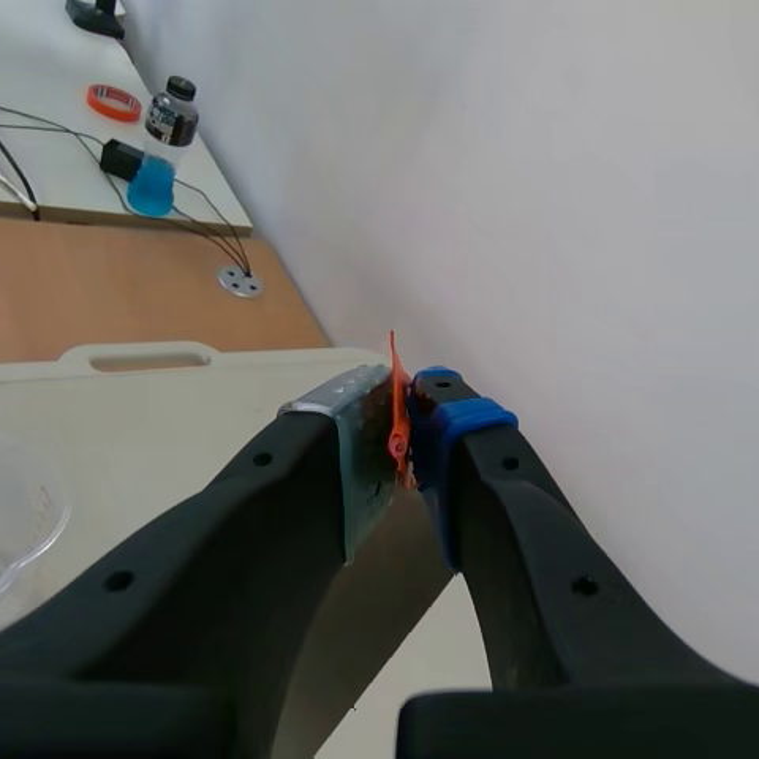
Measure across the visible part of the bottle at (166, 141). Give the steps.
True size ≈ 22.4 cm
Edge pixels: (148, 213), (183, 77)
Size in the image = √((183 − 148)² + (213 − 77)²) = 140 px
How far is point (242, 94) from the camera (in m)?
1.144
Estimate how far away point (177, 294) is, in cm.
91.8
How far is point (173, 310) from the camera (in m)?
0.889
